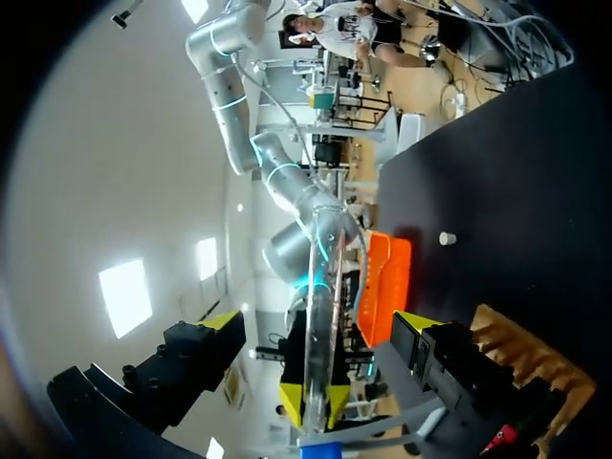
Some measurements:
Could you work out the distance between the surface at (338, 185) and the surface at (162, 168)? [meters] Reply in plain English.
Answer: A straight line from the surface at (338, 185) to the surface at (162, 168) would be 1.97 metres long.
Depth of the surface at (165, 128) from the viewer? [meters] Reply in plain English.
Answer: As far as I can tell, the surface at (165, 128) is 1.60 metres from the camera.
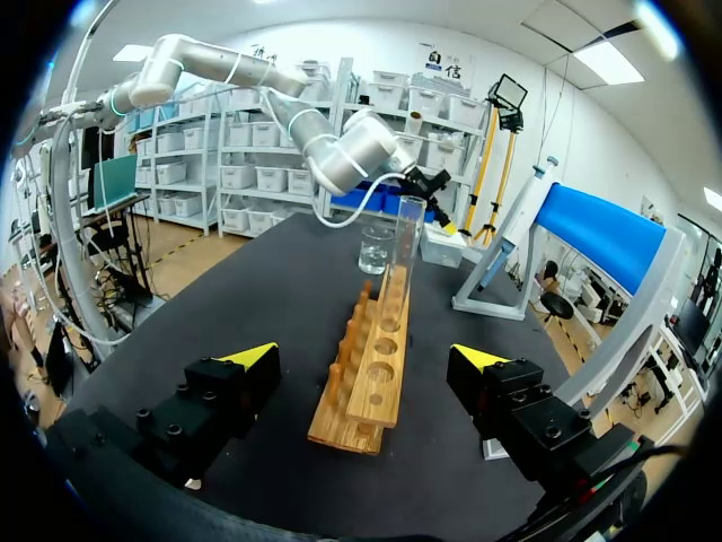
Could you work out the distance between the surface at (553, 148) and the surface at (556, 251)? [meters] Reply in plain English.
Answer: A straight line from the surface at (553, 148) to the surface at (556, 251) would be 1.17 metres long.
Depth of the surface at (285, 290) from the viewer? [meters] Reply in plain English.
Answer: As far as I can tell, the surface at (285, 290) is 0.39 metres from the camera.
